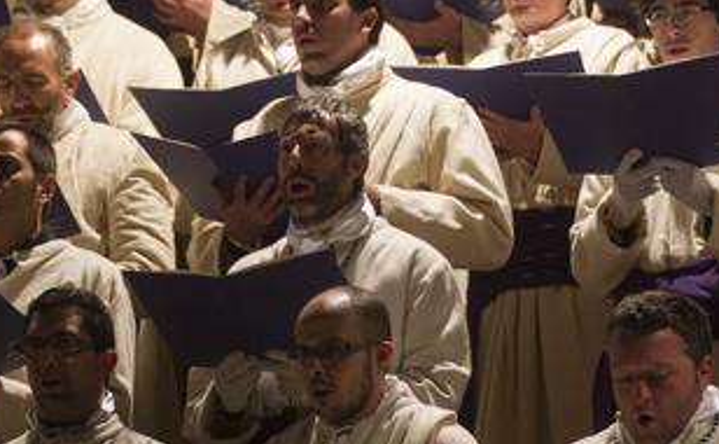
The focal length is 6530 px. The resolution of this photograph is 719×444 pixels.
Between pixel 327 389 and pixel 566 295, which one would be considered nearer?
pixel 327 389

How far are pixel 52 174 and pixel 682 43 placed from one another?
4.95 ft

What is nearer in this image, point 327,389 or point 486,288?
point 327,389

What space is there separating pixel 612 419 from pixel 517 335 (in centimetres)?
109

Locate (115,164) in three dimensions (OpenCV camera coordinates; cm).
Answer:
(-60, -14, 1617)

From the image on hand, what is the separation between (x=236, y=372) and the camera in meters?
13.6

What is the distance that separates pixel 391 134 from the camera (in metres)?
15.4

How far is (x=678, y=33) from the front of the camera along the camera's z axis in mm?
14820

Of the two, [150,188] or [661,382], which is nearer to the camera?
[661,382]

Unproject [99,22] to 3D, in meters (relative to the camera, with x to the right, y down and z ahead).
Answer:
(-0.71, -0.54, 17.72)

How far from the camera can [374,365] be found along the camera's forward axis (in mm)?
13180

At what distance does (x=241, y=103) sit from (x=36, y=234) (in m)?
0.79

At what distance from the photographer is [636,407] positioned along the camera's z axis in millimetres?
12836

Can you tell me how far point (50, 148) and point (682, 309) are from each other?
277 cm

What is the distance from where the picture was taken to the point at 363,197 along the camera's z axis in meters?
14.3

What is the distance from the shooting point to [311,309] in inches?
514

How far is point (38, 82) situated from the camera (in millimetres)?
16219

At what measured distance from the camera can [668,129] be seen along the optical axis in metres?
14.1

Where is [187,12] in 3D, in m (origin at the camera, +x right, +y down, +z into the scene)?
(-0.47, -0.57, 17.75)

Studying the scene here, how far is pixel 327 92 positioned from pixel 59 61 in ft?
3.64

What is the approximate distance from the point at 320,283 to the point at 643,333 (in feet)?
2.93
